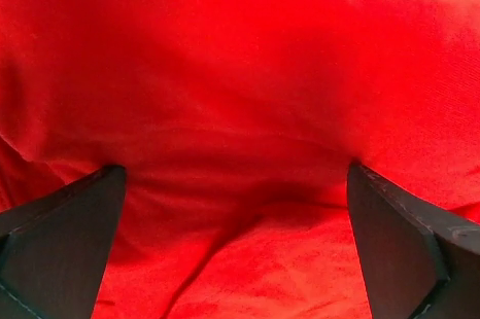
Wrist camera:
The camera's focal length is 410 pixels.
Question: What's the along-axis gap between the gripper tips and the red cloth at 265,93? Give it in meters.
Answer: About 0.008 meters

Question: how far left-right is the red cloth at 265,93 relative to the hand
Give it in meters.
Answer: Right by 0.011 meters

